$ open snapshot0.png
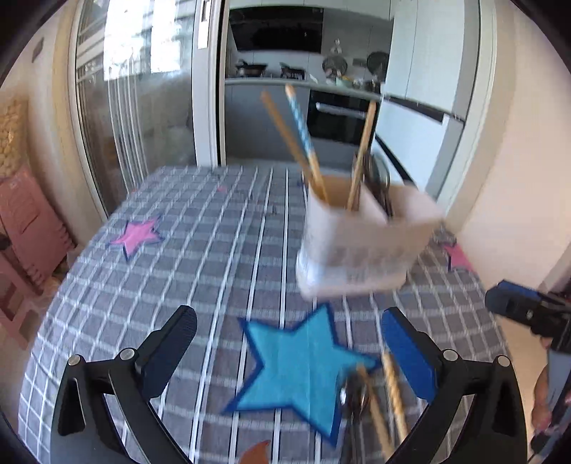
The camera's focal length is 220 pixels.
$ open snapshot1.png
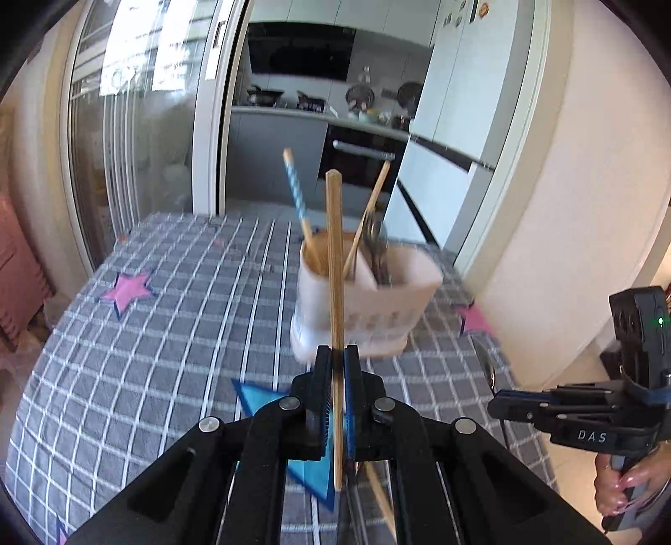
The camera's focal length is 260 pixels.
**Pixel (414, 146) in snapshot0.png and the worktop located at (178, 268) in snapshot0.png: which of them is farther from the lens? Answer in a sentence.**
The farther one is pixel (414, 146) in snapshot0.png.

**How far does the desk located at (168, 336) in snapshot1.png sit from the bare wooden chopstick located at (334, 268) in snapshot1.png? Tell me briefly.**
Estimated: 292 mm.

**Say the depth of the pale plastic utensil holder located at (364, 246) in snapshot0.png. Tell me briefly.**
Maybe 210 mm.

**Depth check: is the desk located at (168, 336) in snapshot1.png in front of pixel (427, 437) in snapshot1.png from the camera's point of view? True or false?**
False

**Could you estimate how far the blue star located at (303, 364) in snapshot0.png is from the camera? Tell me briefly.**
Somewhere near 204 mm.

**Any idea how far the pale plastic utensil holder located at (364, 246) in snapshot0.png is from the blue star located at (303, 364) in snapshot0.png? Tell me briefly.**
Close to 136 mm.

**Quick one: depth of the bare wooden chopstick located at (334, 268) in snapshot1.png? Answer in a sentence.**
The depth is 108 mm.

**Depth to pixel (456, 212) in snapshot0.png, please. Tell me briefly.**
Looks like 445 mm.

